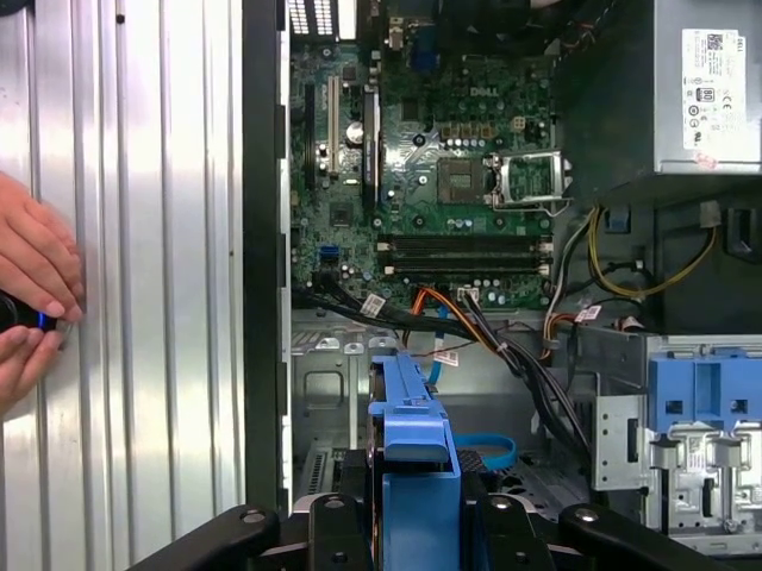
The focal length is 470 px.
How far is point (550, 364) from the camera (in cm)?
43.0
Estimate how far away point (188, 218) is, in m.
0.442
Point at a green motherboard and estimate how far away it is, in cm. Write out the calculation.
Position in the image: (398, 211)
Endpoints: (418, 284), (423, 72)
Size in pixels = √((423 − 418)² + (284 − 72)²) = 212 px
Actual size ≈ 19.6 cm
Distance = focal length × actual size / size in pixels = 470 × 19.6 / 212 = 43.5 cm
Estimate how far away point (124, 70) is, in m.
0.438
